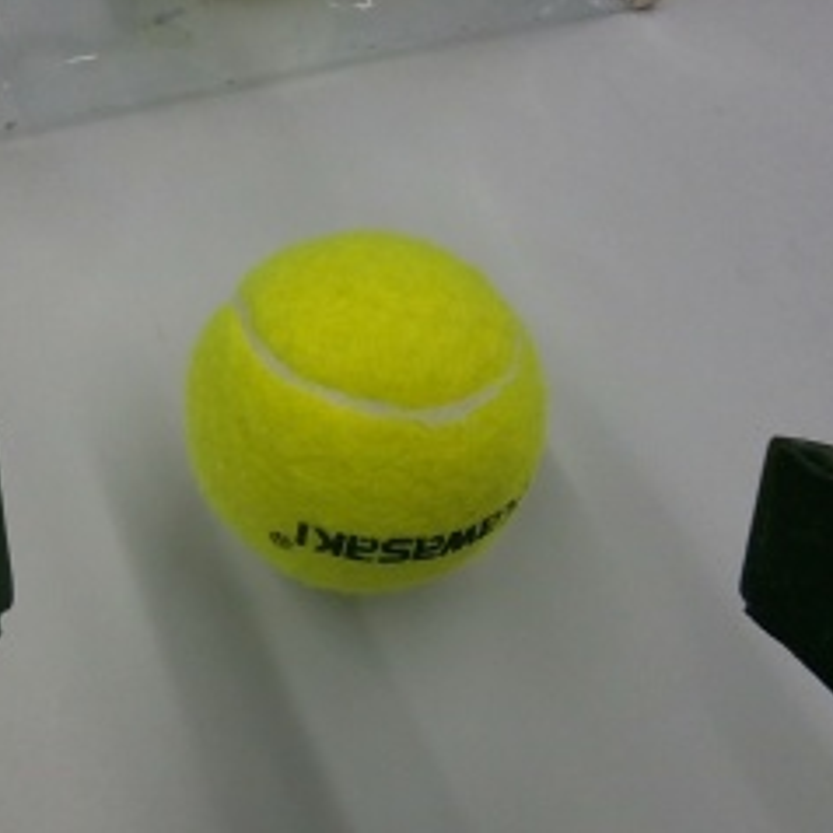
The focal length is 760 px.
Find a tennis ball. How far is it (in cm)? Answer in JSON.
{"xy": [365, 376], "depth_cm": 11.4}
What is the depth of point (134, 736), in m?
0.146
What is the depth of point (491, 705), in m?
0.154
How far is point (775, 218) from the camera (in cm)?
21.9
